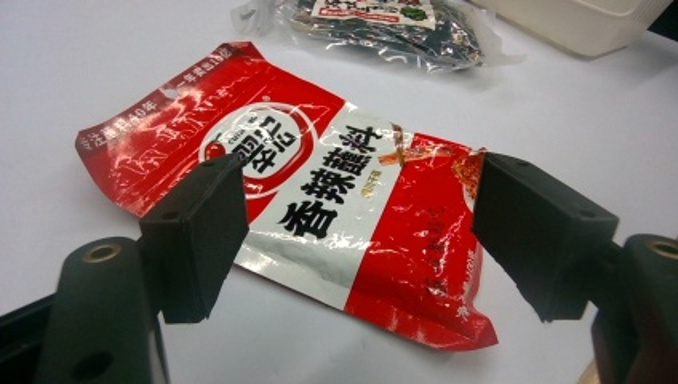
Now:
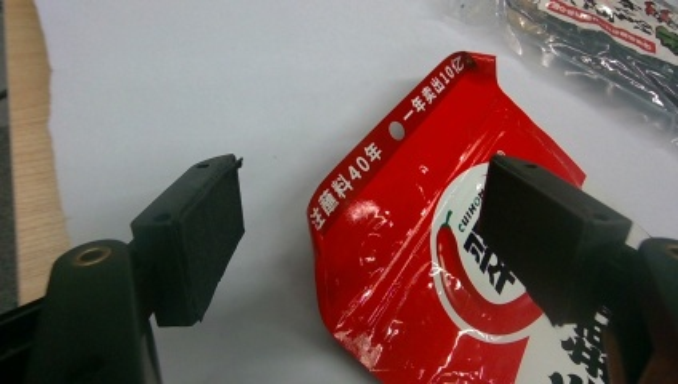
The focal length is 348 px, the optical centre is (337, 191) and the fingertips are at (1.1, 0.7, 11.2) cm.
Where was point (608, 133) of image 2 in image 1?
[380, 78]
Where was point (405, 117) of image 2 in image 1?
[178, 85]
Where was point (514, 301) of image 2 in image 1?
[270, 175]
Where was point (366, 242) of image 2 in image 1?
[144, 152]
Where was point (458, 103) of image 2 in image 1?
[225, 73]
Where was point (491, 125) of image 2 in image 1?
[256, 82]
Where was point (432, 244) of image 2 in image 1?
[201, 152]
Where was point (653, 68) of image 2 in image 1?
[400, 31]
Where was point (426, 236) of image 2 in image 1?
[198, 148]
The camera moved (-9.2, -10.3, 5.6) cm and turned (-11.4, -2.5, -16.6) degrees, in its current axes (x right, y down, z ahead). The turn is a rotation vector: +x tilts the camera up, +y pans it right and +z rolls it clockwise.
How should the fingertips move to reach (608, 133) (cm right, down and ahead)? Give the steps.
In image 1: (380, 78)
Lens distortion: small
Corrected for the turn = (380, 78) rotated by (11.4, 2.5, 16.6) degrees = (444, 16)
Disparity in x = 444 - 608 = -164 px
Pixels from centre = 444 - 337 = 107 px
Depth = (focal length × move right - pixels from centre × move ahead) / disparity = (348 × (-9.2) - 107 × 5.6) / (-164) = (-3201.6 - 599.2) / (-164) = -3800.8 / (-164) = 23.2 cm
Right of the camera ≈ 18.3 cm
Down from the camera ≈ -3.9 cm
Offset = (right, down, depth) - fingertips = (18.3, -3.9, 23.2) - (1.1, 0.7, 11.2) = (17.2, -4.6, 12.0) cm
Between the fingers? no
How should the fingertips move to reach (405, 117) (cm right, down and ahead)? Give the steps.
In image 1: (178, 85)
Lens distortion: small
Corrected for the turn = (178, 85) rotated by (11.4, 2.5, 16.6) degrees = (231, -37)
Disparity in x = 231 - 405 = -174 px
Pixels from centre = 231 - 337 = -106 px
Depth = (focal length × move right - pixels from centre × move ahead) / disparity = (348 × (-9.2) - (-106) × 5.6) / (-174) = (-3201.6 - (-593.6)) / (-174) = -2608 / (-174) = 15.0 cm
Right of the camera = (x - centre x) × depth / focal length = (405 - 337) × 15.0 / 348 = 2.9 cm
Down from the camera = (y - centre y) × depth / focal length = (117 - 191) × 15.0 / 348 = -3.2 cm
Offset = (right, down, depth) - fingertips = (2.9, -3.2, 15.0) - (1.1, 0.7, 11.2) = (1.8, -3.9, 3.8) cm
Between the fingers? no
